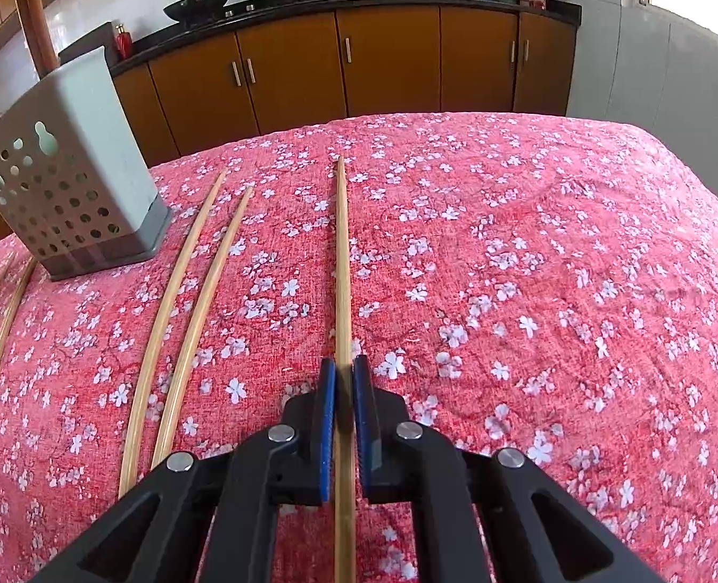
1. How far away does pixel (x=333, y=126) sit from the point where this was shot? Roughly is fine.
about 29 cm
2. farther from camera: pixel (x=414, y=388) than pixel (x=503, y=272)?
no
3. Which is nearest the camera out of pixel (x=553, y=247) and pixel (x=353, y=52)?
pixel (x=553, y=247)
